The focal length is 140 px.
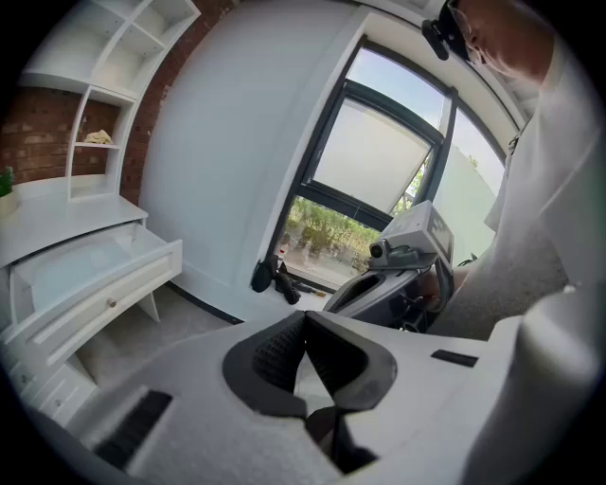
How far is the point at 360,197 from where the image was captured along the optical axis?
3.331 feet

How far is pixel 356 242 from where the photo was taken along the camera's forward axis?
3.614ft

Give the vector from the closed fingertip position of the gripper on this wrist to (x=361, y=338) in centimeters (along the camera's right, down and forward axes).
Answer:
(2.1, -0.5, -4.9)

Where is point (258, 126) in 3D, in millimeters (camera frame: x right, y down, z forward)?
(-227, -582, 584)

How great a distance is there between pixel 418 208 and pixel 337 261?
102.1cm

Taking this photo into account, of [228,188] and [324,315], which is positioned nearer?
[324,315]

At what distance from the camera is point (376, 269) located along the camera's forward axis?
188mm

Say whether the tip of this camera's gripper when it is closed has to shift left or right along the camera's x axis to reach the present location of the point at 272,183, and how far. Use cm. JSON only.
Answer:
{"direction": "left", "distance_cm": 16.0}

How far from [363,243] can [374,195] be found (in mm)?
391

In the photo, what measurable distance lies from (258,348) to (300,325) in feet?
0.143

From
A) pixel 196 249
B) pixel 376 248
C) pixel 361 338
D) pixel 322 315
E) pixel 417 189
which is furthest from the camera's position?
pixel 417 189

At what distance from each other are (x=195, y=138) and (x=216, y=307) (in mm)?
1146

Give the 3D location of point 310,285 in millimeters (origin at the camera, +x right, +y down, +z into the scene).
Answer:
(54, 339, 1086)

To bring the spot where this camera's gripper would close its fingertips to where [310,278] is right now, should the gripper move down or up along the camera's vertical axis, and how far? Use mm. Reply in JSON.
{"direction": "down", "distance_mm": 232}

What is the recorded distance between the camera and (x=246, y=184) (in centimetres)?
67.4

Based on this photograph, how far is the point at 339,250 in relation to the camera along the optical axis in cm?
112.5

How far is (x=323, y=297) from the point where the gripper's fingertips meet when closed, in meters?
0.993

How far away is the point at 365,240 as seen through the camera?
1092 mm

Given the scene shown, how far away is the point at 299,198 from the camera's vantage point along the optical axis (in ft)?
3.295

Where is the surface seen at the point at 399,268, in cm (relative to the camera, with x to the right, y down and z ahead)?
(11.4, 3.1, 15.0)

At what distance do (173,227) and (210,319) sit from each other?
71.4cm

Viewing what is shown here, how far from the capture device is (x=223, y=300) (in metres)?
0.906

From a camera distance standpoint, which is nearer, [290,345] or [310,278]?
[290,345]

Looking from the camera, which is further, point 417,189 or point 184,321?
point 417,189

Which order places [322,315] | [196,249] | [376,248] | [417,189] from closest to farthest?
[322,315], [376,248], [196,249], [417,189]

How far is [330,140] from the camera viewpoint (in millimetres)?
891

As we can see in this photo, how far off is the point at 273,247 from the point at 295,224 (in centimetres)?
24.1
